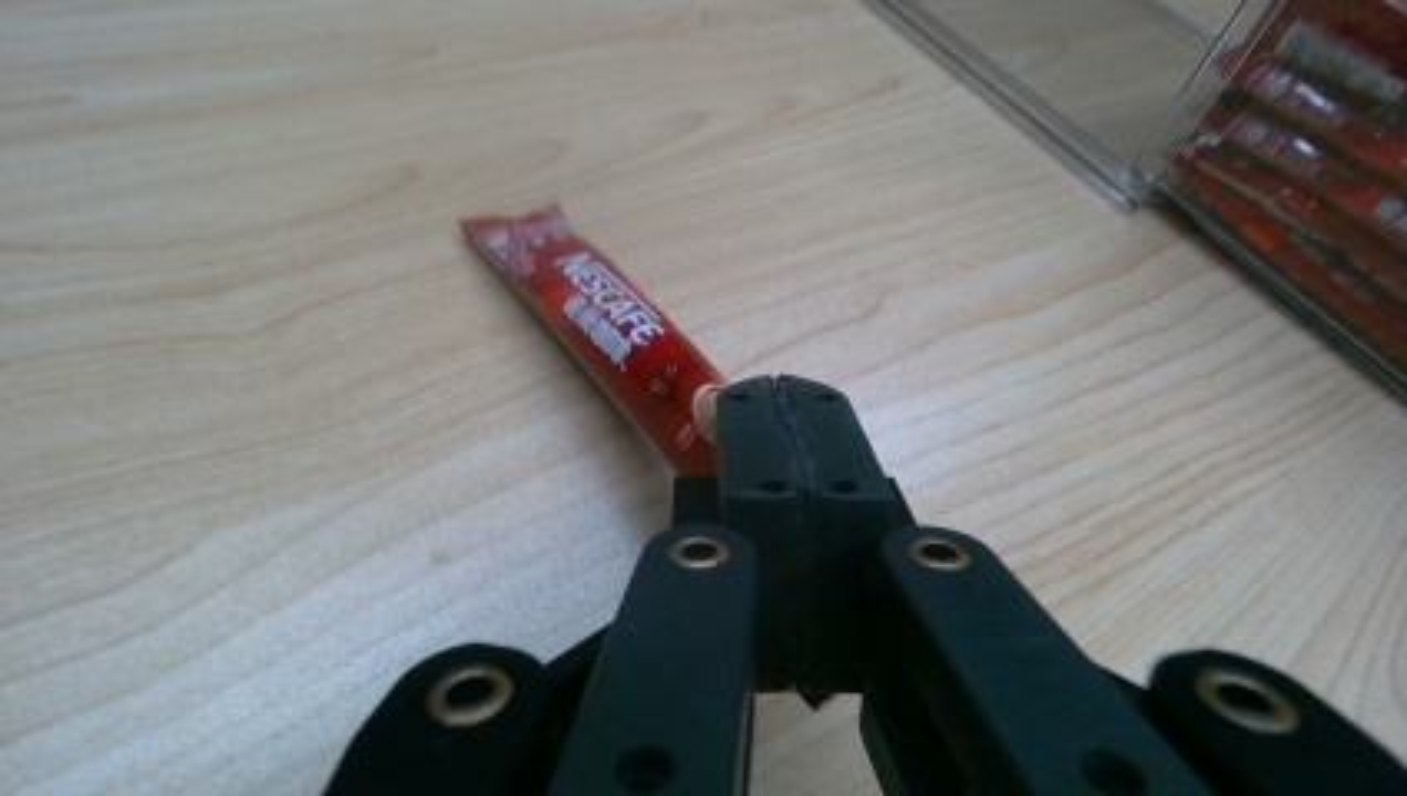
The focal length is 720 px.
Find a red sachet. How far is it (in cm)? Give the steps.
Location: (602, 333)
Edge pixels: (576, 357), (645, 295)
Size in the image = √((645 − 576)² + (357 − 295)²) = 93 px
True size ≈ 1.9 cm
Depth = focal length × true size / size in the image = 720 × 1.9 / 93 = 14.7 cm
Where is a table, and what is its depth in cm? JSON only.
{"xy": [250, 499], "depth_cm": 13.1}
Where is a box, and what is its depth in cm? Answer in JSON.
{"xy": [1163, 150], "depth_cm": 21.4}
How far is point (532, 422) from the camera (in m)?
0.150
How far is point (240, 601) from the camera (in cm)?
12.0
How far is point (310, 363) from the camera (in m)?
0.151
